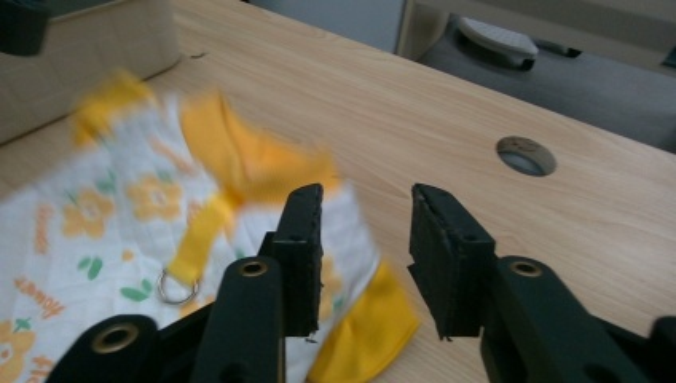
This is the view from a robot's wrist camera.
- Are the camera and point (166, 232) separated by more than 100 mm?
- Yes.
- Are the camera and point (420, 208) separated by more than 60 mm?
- Yes.
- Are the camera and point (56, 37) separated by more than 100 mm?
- Yes.
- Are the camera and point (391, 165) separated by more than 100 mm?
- Yes.
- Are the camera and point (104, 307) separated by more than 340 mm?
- No.
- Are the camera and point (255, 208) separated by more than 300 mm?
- No.
